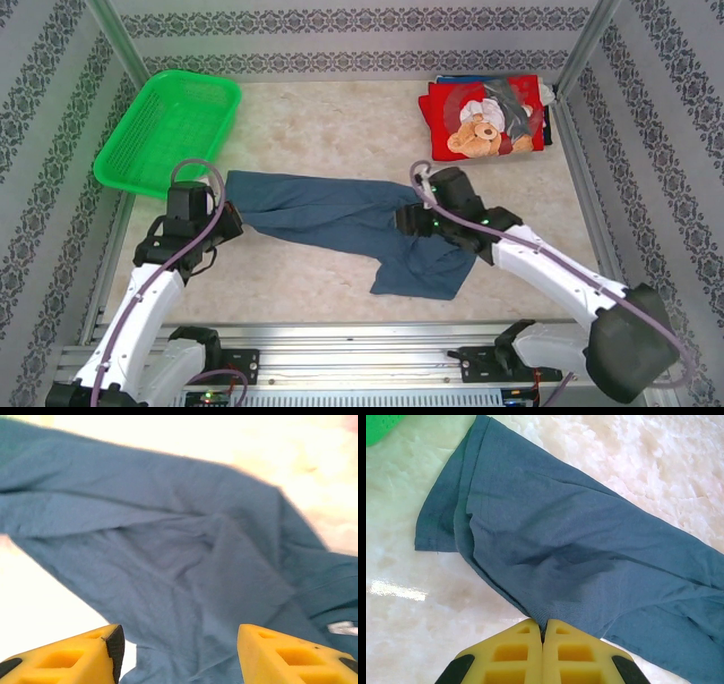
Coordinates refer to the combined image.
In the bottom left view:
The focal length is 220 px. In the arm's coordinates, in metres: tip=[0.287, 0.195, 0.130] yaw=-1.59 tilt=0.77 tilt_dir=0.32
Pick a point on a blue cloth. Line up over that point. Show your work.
Blue cloth: at (184, 560)
Going straight down, the gripper lands at: (218, 622)
Offset right in the picture ≈ -0.032 m
Offset up in the picture ≈ 0.060 m
Picture right, in the arm's axes = (cos(yaw), sin(yaw)) = (cos(-1.59), sin(-1.59)) = (-0.019, -1.000)
Picture up, in the arm's axes = (-sin(yaw), cos(yaw)) = (1.000, -0.019)
Move = offset right × picture right + offset up × picture up = -0.032 × (-0.019, -1.000) + 0.060 × (1.000, -0.019) = (0.061, 0.031) m
Goal = tip + move = (0.287, 0.195) + (0.061, 0.031) = (0.348, 0.226) m
Length of the move = √(0.061² + 0.031²) = 0.068 m
Already lined up (within 0.02 m)? 0.068 ≥ 0.02, so no
